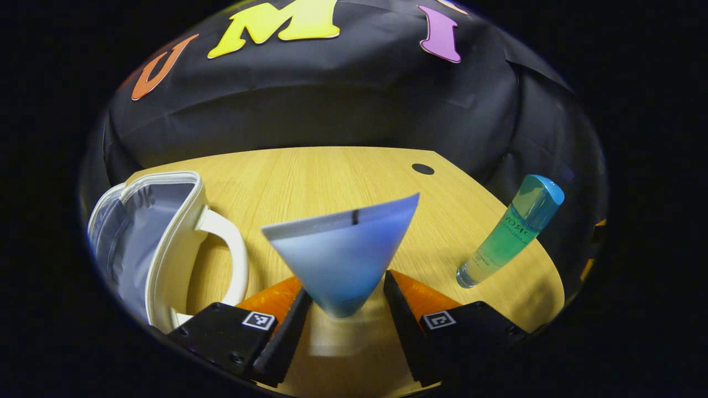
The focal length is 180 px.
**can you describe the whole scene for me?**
a gripper with orange and black fingers is holding a tapered blue-grey tube over a light wooden table. a white-handled container-like item sits on the left and a clear bottle with green-blue liquid stands on the right. behind the table is a black backdrop with colourful letters stuck on it.

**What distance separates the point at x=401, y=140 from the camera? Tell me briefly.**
The point at x=401, y=140 sits 16.6 inches from the camera.

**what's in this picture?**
a fisheye view of a gripper holding a bluish tube above a wooden table, with a white-rimmed item with a handle on the left and a green and blue bottle on the right.

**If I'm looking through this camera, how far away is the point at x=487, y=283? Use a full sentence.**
From the lens, the point at x=487, y=283 is about 5.0 inches away.

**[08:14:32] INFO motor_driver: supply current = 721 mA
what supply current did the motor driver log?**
it logged 721 mA.

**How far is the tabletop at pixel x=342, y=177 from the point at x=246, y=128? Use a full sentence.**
The direct distance between the tabletop at pixel x=342, y=177 and the point at x=246, y=128 works out to 11.1 inches.

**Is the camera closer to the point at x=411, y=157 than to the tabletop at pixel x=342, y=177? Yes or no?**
no

